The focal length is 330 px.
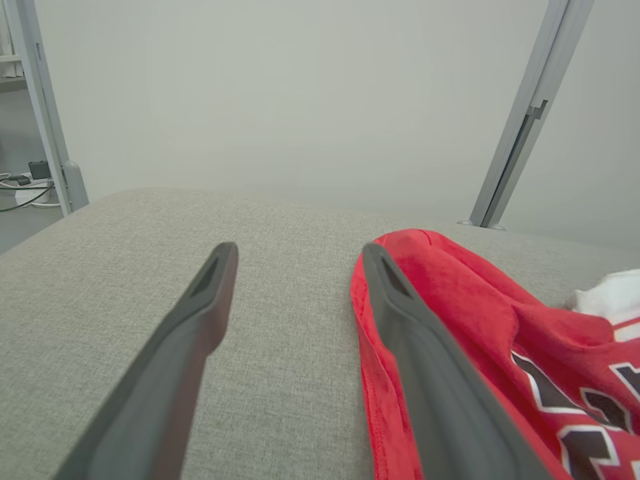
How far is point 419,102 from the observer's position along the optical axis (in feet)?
2.01

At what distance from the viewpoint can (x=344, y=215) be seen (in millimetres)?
419

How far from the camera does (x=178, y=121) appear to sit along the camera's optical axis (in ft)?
2.27

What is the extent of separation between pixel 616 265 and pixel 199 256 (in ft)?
1.50

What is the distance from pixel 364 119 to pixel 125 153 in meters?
0.56

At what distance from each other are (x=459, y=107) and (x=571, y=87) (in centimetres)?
19.1

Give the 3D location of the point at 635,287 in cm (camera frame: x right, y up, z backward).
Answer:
(24.5, -3.7, -25.2)

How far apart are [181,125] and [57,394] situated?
2.079ft

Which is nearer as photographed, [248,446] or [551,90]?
[248,446]

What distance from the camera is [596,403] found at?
18.6cm

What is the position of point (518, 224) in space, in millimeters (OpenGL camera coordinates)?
(432, 34, -717)

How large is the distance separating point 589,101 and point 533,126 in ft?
0.32

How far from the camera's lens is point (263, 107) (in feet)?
2.14

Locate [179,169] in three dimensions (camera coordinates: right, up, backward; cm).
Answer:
(-33.1, 16.7, -75.1)

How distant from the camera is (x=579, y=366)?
19.3 cm

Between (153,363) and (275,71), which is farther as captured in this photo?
(275,71)

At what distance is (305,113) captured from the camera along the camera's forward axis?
2.127ft

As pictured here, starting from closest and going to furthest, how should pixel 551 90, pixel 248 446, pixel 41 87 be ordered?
pixel 248 446, pixel 551 90, pixel 41 87

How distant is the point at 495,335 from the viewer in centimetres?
20.4

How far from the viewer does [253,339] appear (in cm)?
22.7

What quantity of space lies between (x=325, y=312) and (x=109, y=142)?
756 millimetres

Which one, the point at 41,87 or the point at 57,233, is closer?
the point at 57,233

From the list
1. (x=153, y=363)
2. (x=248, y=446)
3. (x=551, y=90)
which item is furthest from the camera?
(x=551, y=90)
